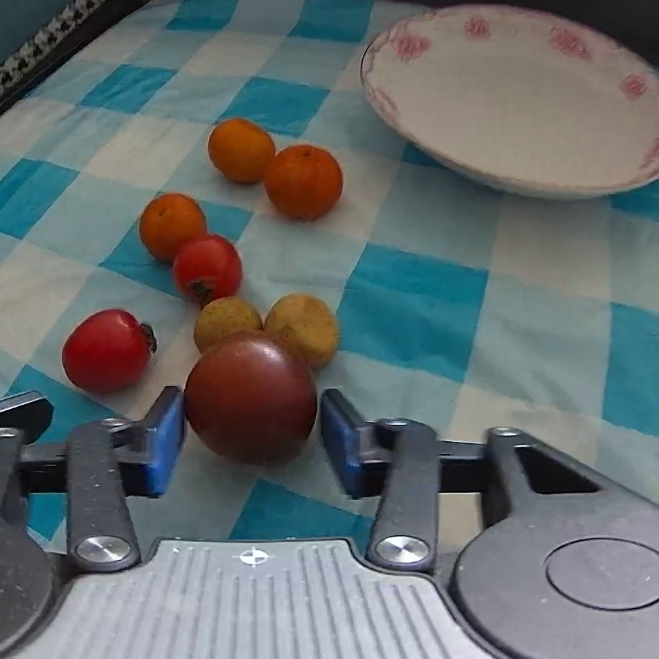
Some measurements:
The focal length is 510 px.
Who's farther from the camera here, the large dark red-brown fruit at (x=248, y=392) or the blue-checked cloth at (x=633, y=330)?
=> blue-checked cloth
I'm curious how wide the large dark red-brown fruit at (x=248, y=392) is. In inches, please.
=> 1.4
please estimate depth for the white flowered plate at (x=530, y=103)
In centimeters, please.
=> 24.1
